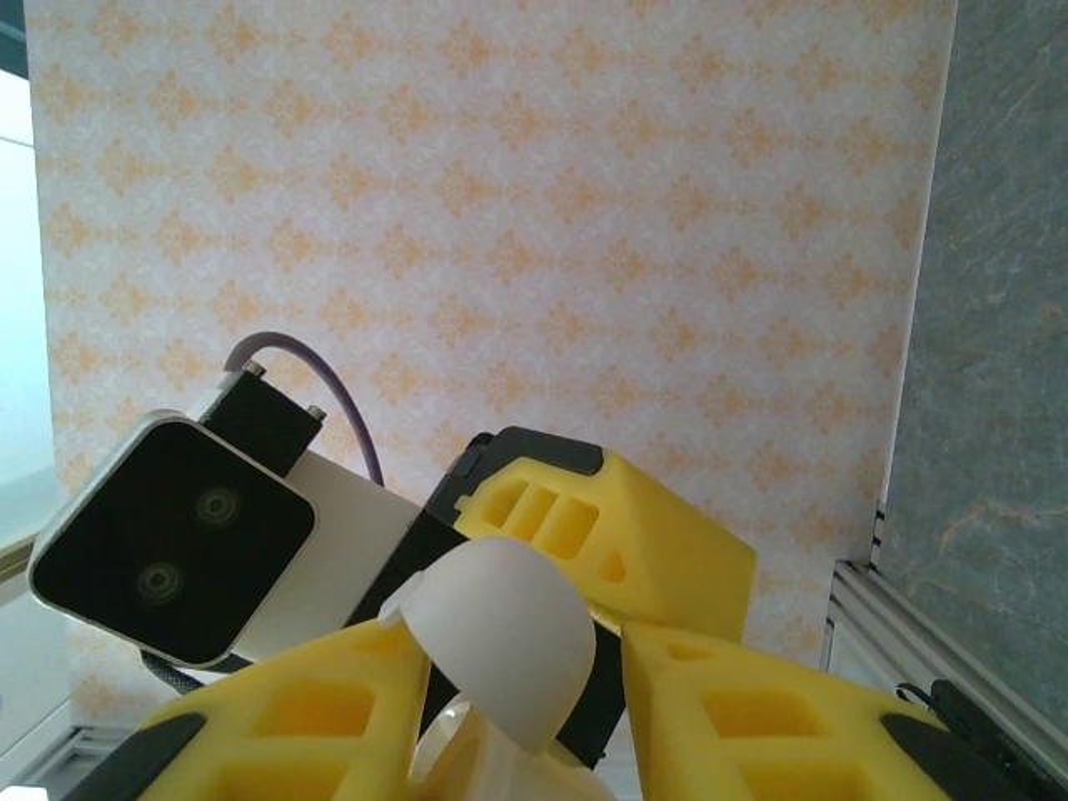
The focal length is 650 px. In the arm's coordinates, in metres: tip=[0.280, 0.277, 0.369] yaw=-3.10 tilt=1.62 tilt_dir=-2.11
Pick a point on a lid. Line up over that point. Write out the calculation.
Lid: at (504, 641)
Spot straight below the gripper: right of the image
Error right in the image ≈ 0.005 m (as if seen from straight overhead; perspective puts the point's pixel left of the landing spot)
Error up in the image ≈ -0.025 m
Image right, in the arm's axes = (cos(yaw), sin(yaw)) = (cos(-3.10), sin(-3.10)) = (-0.999, -0.042)
Image up, in the arm's axes = (-sin(yaw), cos(yaw)) = (0.042, -0.999)
Move = error right × image right + error up × image up = 0.005 × (-0.999, -0.042) + (-0.025) × (0.042, -0.999) = (-0.006, 0.025) m
Target = tip + move = (0.280, 0.277) + (-0.006, 0.025) = (0.274, 0.302) m
Length of the move = √((-0.006)² + 0.025²) = 0.026 m
Lined up before the move (within 0.02 m)? 0.026 ≥ 0.02, so no
